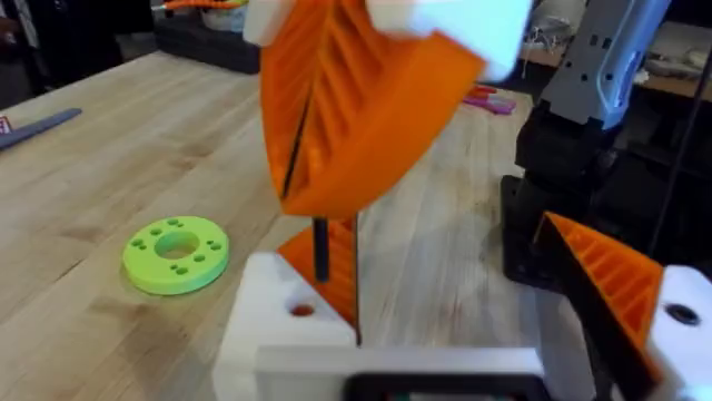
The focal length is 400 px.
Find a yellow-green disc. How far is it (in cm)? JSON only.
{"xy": [176, 250], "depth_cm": 38.8}
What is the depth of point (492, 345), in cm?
34.4
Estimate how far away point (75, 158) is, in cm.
50.2
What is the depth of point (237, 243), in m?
0.410
